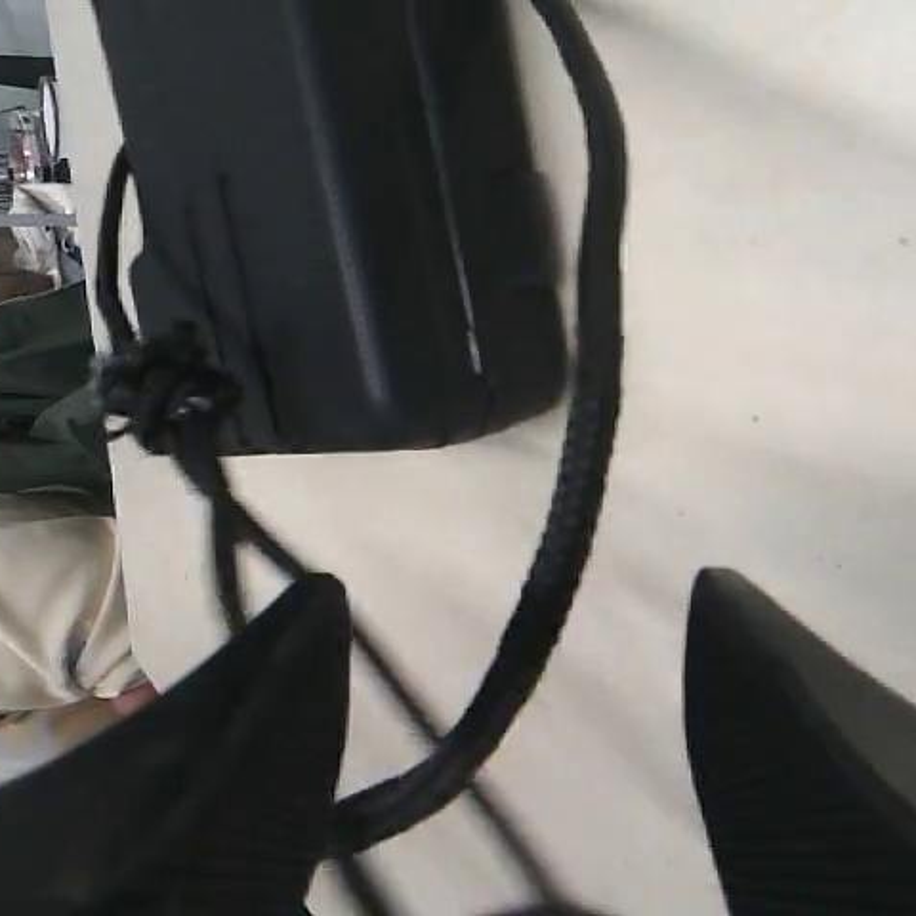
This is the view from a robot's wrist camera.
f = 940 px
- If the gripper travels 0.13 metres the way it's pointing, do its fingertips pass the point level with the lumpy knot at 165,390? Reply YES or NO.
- NO
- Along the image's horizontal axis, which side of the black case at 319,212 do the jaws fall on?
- Right
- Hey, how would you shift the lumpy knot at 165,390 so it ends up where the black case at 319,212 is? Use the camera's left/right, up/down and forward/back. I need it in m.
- 0.066 metres right; 0.039 metres up; 0.088 metres back
